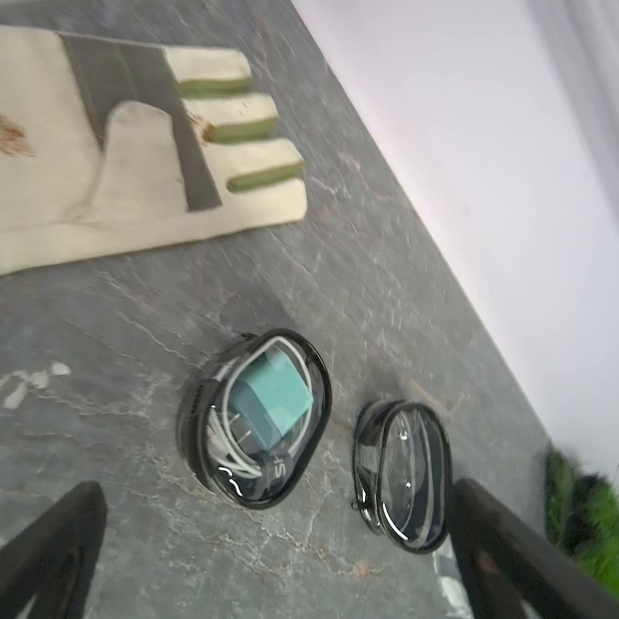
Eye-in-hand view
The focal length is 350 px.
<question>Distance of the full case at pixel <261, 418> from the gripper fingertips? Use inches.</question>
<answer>4.3 in</answer>
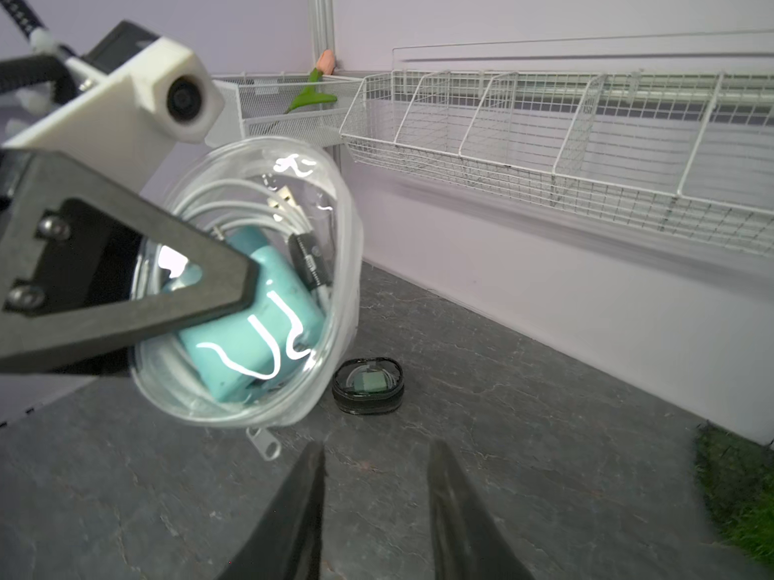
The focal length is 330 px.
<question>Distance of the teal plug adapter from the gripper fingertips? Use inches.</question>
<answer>1.9 in</answer>
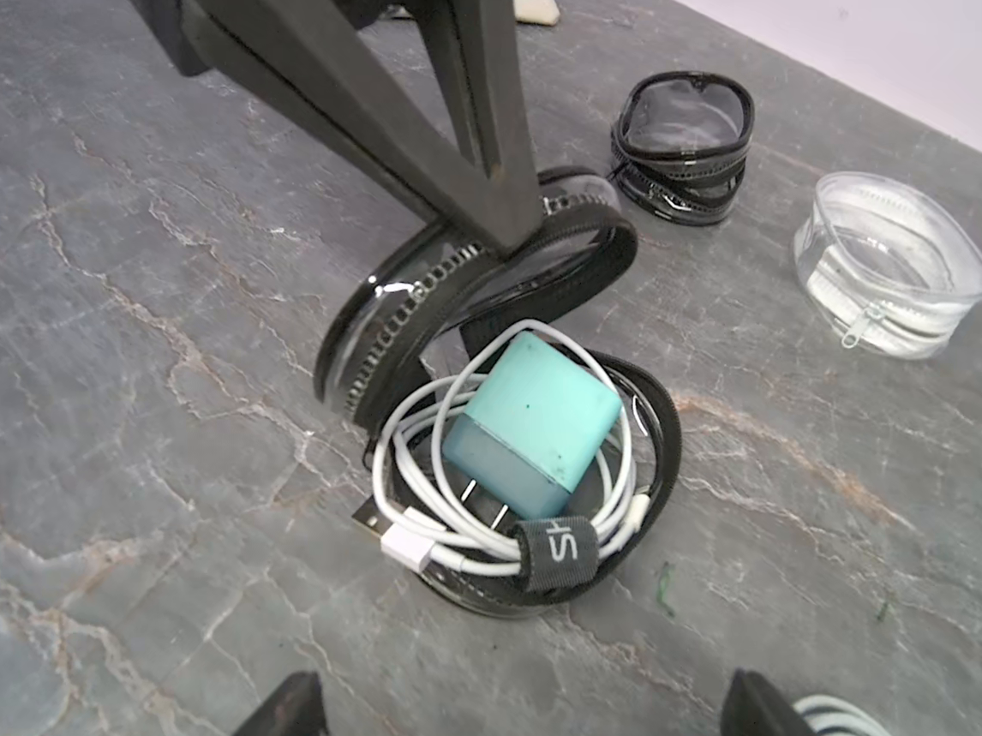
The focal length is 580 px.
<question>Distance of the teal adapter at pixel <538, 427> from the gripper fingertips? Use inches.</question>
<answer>2.6 in</answer>
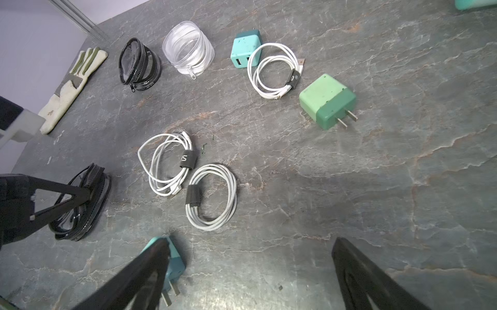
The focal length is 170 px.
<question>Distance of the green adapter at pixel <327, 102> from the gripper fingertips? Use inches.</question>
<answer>6.2 in</answer>
